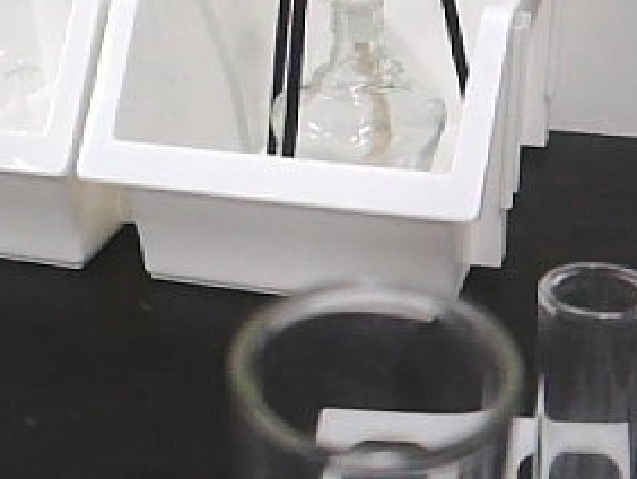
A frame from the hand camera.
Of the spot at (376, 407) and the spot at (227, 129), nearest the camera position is the spot at (376, 407).
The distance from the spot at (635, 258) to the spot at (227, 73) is 20 centimetres.
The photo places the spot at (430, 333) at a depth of 10 centimetres.
